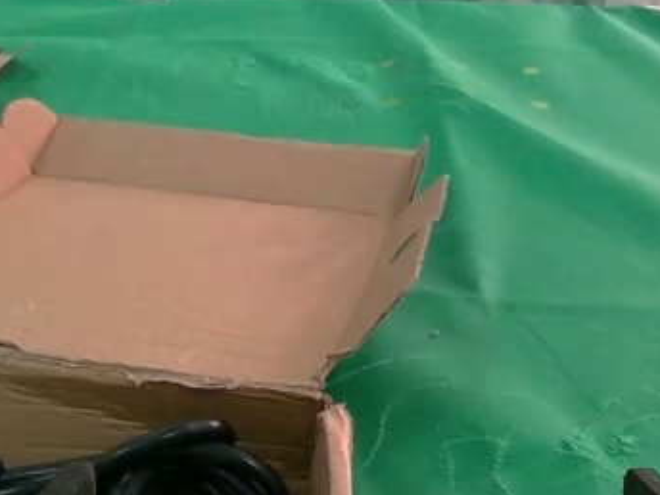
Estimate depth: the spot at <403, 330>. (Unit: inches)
13.7 inches
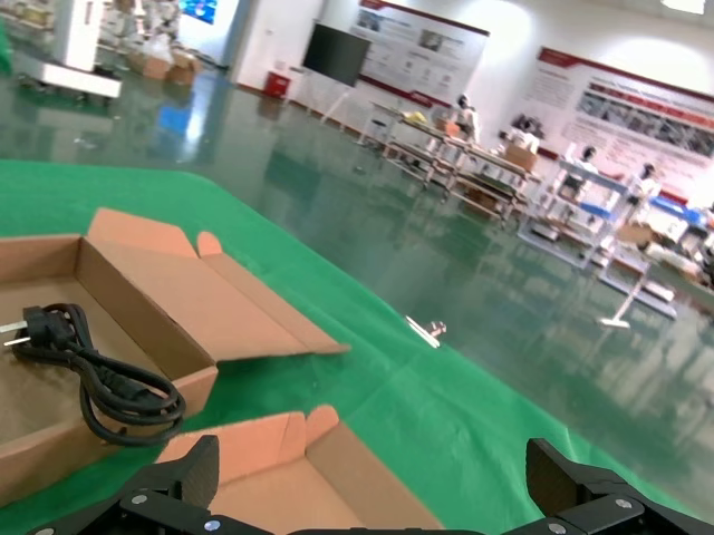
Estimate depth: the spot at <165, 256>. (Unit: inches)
22.0 inches
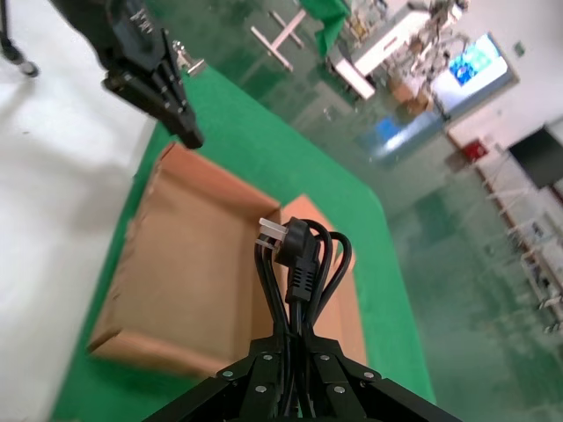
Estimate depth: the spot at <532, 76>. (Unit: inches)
210.8 inches
